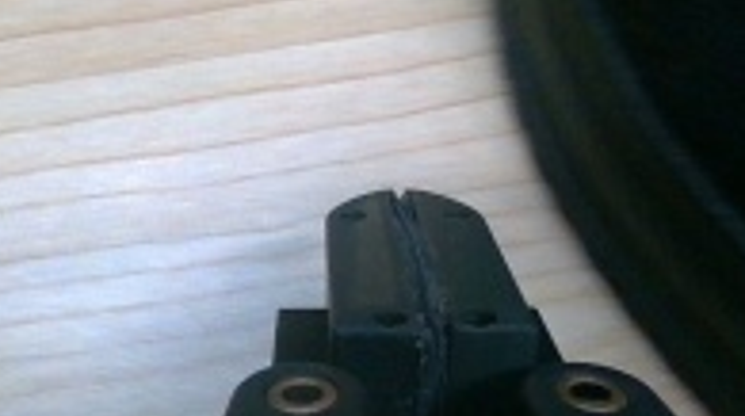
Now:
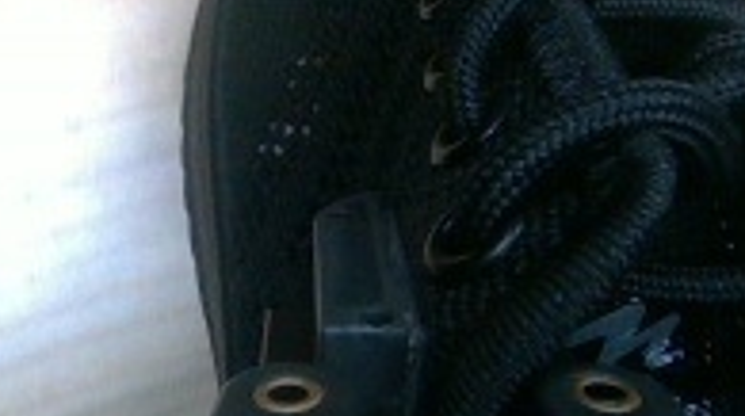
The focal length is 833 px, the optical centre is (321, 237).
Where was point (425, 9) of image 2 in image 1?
out of view
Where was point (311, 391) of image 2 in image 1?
on the gripper
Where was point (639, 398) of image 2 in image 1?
on the gripper
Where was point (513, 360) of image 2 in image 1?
on the gripper
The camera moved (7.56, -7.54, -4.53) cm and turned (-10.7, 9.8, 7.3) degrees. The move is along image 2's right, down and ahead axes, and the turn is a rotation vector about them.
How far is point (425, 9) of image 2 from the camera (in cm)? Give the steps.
Same point in image 1: out of view, so can't triangulate
Estimated depth ≈ 11.1 cm
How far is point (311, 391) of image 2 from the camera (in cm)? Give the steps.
Same point in image 1: it moves with the camera, so can't triangulate
Estimated depth ≈ 7.5 cm
